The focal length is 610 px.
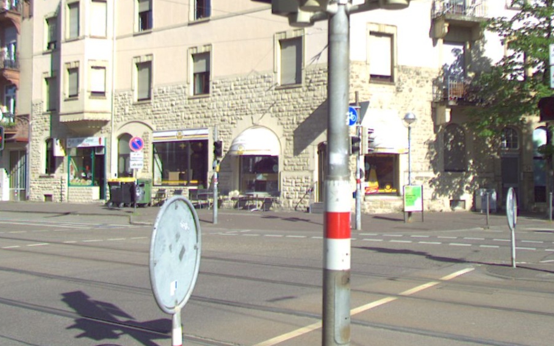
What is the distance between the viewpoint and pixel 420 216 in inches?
957

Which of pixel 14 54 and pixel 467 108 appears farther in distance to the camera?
pixel 14 54

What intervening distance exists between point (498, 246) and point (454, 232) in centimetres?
442

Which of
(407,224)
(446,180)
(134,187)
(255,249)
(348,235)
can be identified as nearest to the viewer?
(255,249)

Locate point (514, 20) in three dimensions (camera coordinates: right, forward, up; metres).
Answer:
(9.18, 23.67, 5.72)

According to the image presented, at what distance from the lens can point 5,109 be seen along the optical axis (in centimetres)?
3759

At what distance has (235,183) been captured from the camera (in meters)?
26.9

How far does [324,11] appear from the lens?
9.89ft

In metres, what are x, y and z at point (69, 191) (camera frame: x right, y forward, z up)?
(-11.40, 33.10, -0.96)

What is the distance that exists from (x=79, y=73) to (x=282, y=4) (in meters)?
30.3

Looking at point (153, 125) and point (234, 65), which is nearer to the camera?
point (234, 65)

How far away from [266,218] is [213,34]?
9.51 metres

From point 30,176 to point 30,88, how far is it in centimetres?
514

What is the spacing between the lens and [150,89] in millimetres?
30134

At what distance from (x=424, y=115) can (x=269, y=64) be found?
6.81 meters

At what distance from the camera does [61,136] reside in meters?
33.8

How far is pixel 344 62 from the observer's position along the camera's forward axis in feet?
78.2

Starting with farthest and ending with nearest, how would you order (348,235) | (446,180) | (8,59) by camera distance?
(8,59) → (446,180) → (348,235)

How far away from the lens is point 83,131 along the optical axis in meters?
32.0

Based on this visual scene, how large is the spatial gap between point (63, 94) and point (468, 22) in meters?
20.5

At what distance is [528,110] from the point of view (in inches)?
899

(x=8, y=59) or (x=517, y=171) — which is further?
(x=8, y=59)

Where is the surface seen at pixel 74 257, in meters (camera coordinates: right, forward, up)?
(-3.83, 11.43, -1.55)
